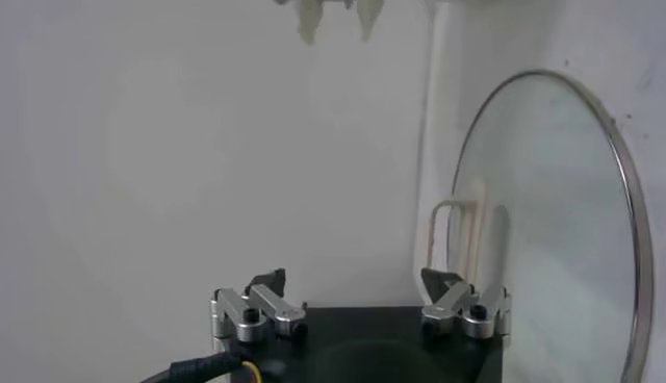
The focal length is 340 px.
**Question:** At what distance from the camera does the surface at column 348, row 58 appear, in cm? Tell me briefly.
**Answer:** 61.8 centimetres.

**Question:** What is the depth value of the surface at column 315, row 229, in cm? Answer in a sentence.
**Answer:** That's 68.0 centimetres.

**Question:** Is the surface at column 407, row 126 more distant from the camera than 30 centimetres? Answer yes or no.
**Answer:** yes

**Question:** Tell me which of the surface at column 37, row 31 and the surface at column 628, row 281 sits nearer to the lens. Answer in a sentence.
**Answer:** I'd say the surface at column 628, row 281.

